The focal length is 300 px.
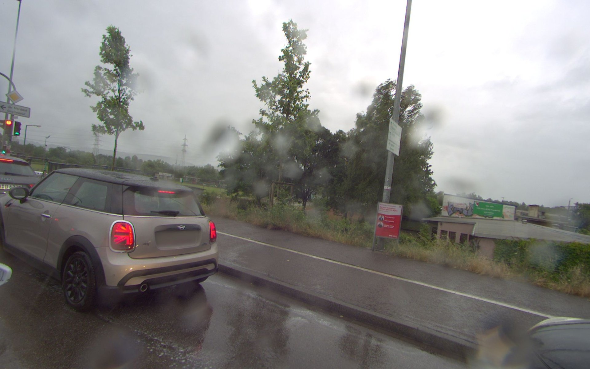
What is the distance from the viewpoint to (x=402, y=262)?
7.10m

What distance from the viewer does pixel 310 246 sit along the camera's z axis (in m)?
7.71

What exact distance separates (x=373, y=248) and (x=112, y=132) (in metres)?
15.7

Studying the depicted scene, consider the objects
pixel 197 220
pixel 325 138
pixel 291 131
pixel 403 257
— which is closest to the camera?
pixel 197 220

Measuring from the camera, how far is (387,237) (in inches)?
314

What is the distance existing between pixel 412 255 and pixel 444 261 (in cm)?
72

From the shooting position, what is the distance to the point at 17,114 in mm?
18382

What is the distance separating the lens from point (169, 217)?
361 centimetres

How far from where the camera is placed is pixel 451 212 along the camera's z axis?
168 ft

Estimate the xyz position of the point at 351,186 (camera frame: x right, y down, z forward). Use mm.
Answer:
(6402, -668, 35119)

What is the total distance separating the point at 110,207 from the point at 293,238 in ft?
19.3

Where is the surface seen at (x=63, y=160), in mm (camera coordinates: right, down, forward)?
(-15324, -2022, 19979)

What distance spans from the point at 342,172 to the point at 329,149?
16.1 feet

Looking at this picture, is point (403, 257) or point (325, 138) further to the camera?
point (325, 138)

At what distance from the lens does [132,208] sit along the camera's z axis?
11.1 ft

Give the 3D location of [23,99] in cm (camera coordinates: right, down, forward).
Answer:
(-1673, -552, 1858)

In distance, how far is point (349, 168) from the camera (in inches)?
1322

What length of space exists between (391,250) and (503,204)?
49.8 meters

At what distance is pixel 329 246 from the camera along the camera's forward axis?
790 centimetres

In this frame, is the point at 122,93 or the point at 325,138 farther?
the point at 325,138

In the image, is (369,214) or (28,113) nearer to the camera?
(28,113)

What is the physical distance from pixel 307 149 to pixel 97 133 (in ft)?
43.3

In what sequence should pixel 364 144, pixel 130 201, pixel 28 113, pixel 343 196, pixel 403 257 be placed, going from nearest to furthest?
pixel 130 201
pixel 403 257
pixel 28 113
pixel 364 144
pixel 343 196
